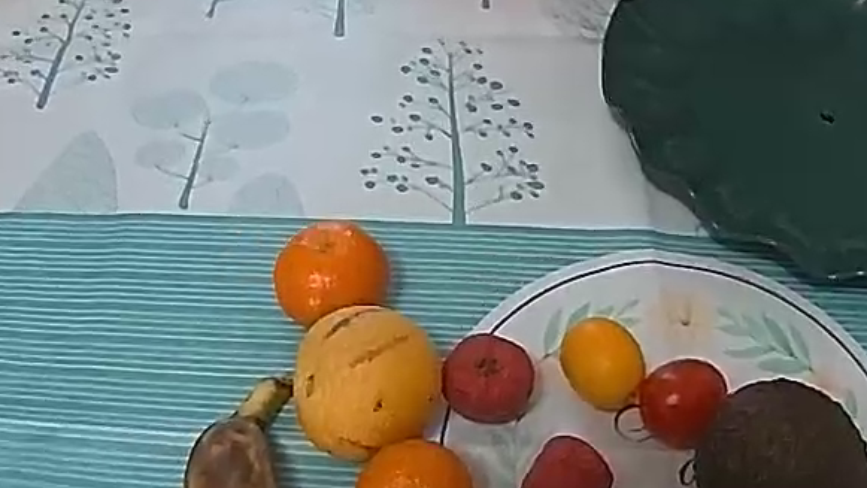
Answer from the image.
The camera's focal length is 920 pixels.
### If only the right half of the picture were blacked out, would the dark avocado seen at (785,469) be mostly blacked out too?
yes

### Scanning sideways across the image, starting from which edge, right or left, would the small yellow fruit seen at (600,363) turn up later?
left

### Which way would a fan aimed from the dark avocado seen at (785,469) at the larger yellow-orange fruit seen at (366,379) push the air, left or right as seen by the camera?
left

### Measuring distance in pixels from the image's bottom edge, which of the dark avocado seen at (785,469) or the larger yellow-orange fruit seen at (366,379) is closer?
the dark avocado

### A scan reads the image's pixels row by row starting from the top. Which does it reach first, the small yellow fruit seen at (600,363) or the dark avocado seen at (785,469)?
the small yellow fruit

